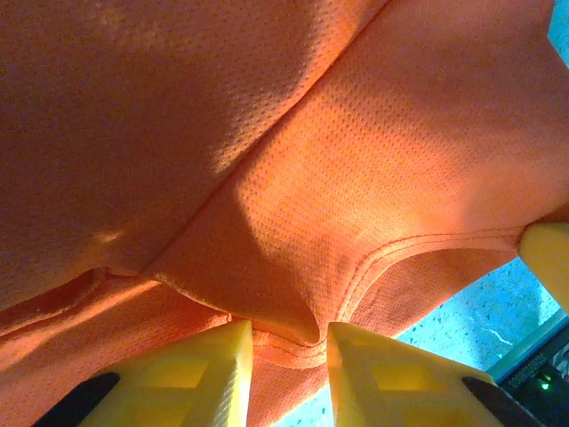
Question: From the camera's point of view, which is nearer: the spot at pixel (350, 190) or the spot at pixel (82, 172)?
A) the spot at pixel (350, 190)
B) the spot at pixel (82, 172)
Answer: B)

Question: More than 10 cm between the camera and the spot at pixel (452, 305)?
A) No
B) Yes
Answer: B)

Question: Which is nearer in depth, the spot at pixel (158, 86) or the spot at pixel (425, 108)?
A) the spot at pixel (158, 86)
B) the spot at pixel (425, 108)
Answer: A)

